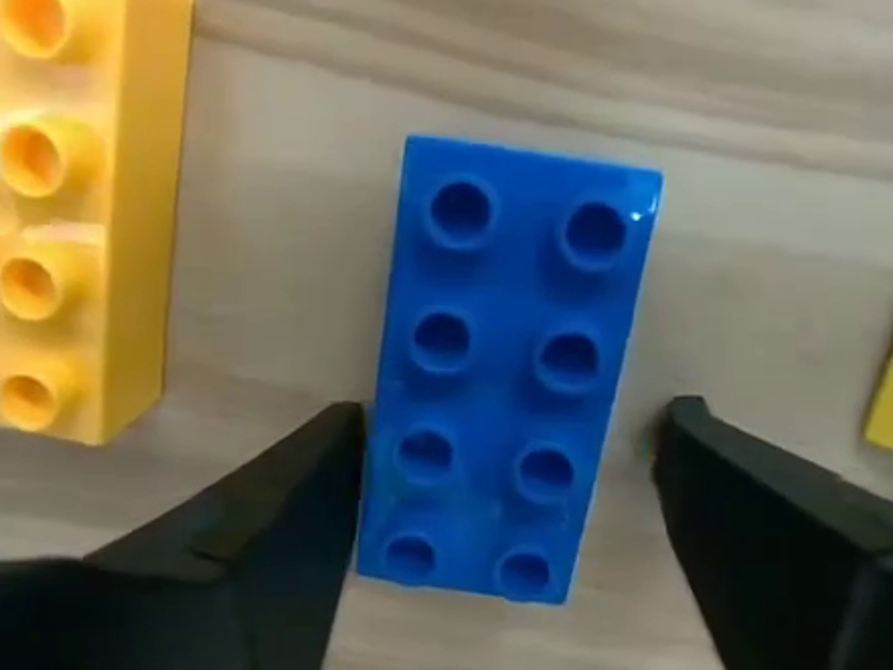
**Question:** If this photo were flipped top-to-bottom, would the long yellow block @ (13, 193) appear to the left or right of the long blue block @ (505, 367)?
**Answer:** left

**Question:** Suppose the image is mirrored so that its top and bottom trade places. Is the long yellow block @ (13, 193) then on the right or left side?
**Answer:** left

